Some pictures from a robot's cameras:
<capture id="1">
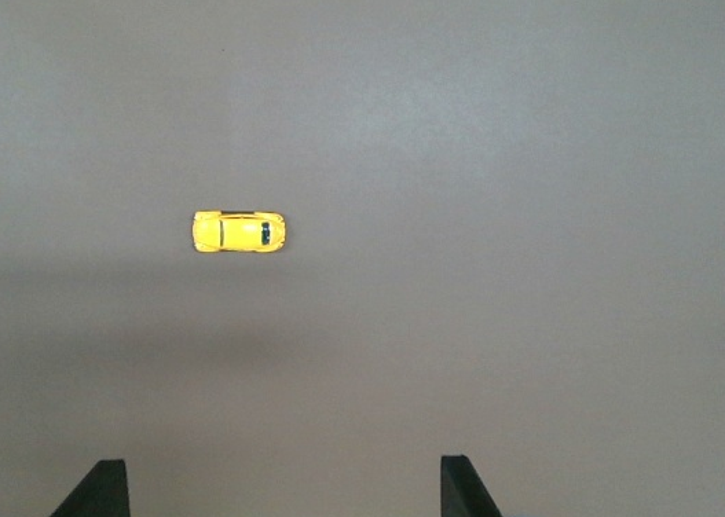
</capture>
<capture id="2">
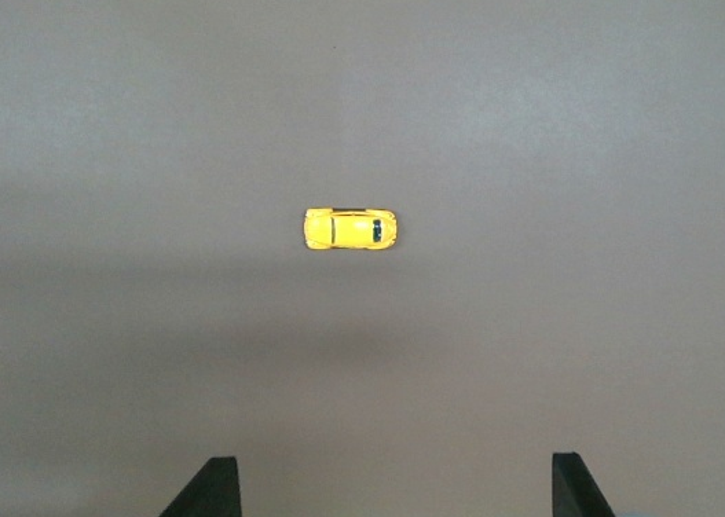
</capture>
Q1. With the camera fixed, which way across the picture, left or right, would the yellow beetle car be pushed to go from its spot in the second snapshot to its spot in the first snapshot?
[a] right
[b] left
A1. b

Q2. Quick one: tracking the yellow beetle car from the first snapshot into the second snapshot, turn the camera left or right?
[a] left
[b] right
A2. b

